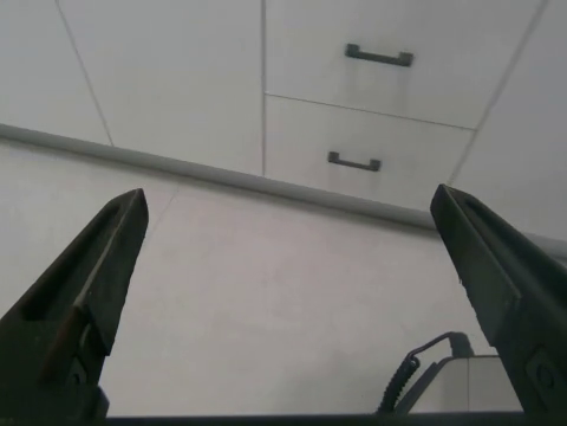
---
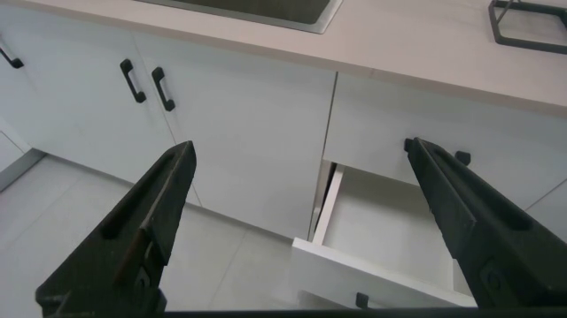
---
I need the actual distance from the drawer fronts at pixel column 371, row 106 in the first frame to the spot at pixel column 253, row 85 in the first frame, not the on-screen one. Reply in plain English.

Just about 20.1 centimetres.

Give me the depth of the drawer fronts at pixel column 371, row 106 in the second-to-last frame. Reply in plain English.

That's 62.5 centimetres.

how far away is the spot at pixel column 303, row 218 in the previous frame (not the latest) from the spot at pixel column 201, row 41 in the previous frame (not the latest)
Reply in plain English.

Approximately 42.3 centimetres.

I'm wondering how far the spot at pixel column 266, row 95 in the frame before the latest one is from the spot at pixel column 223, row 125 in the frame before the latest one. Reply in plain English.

My estimate is 11.4 centimetres.

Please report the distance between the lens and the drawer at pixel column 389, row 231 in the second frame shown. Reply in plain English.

About 66.6 centimetres from the camera.

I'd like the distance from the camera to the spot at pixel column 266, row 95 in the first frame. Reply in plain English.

65.7 centimetres or so.

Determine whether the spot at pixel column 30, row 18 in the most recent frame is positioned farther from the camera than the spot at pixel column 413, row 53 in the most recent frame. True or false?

True

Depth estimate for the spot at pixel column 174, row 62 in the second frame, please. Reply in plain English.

About 50.8 centimetres from the camera.

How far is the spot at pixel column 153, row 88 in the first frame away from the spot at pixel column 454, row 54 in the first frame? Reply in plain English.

Best guess: 51.1 centimetres.

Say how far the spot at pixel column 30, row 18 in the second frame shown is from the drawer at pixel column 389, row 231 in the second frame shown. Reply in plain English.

87.3 centimetres

